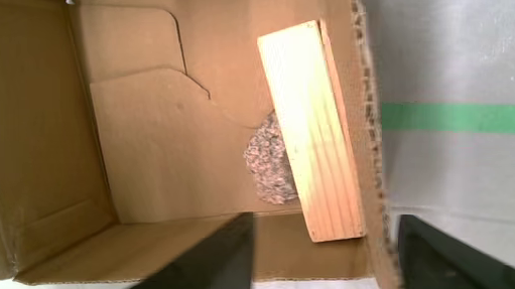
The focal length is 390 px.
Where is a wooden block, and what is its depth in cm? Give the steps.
Location: (292, 53)
Edge pixels: (286, 30), (341, 238)
Span in the image = √((341 − 286)² + (238 − 30)²) = 215 px
True span ≈ 12.2 cm
Depth = focal length × true span ÷ span in the image = 390 × 12.2 ÷ 215 = 22.1 cm
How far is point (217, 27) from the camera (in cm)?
28.6
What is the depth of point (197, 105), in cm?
30.2
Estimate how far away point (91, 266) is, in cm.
25.7
